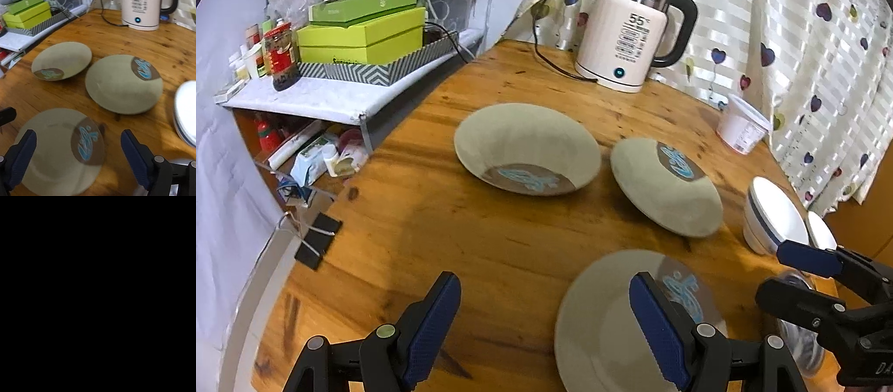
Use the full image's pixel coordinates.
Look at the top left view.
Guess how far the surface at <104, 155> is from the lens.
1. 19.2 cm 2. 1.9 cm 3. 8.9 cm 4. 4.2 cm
1.
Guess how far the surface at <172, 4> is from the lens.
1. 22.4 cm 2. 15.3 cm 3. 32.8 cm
3.
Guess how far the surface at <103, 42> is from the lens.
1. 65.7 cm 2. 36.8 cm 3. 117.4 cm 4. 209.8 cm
2.
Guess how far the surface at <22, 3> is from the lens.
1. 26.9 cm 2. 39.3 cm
2.
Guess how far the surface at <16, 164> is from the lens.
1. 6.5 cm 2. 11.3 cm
1.
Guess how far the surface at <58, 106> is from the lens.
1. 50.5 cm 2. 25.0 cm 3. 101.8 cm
2.
